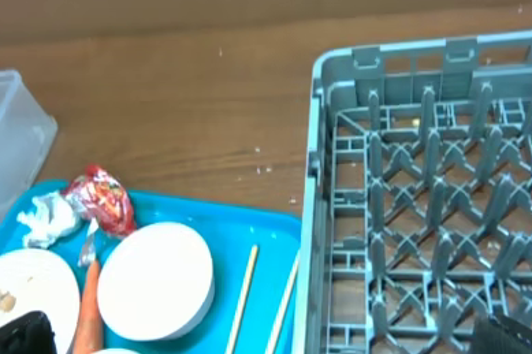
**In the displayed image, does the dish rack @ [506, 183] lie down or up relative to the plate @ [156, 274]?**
up

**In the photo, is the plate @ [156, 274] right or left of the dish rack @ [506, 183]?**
left

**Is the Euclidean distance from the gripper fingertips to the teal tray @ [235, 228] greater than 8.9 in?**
yes

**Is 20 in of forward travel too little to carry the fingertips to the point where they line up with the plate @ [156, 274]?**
no

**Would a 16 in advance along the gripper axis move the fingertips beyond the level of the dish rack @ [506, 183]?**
yes

